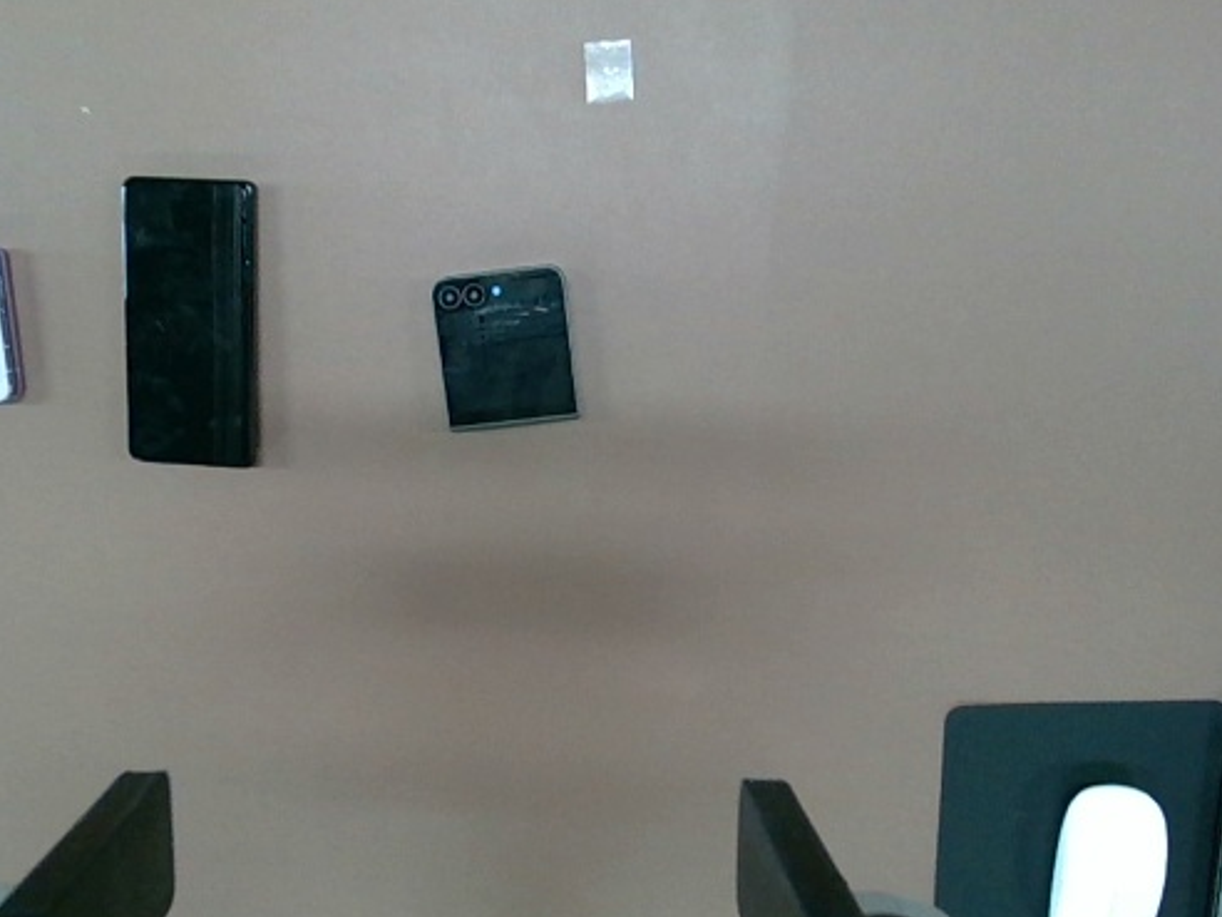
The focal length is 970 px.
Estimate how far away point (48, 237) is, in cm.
52.4
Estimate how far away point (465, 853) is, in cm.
59.0
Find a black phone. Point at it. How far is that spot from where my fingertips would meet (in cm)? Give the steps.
Where the fingertips would meet: pixel (459, 800), depth ≈ 16.4 cm
Black phone: pixel (190, 227), depth ≈ 51.1 cm
Ahead = object depth - fingertip depth = 51.1 - 16.4 = 34.7 cm
Right of the fingertips ≈ -16.5 cm
Down from the fingertips ≈ -17.3 cm
Straight-line distance = √(ahead² + right² + down²) = √(34.7² + (-16.5)² + (-17.3)²) = 42.1 cm
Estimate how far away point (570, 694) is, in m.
0.56
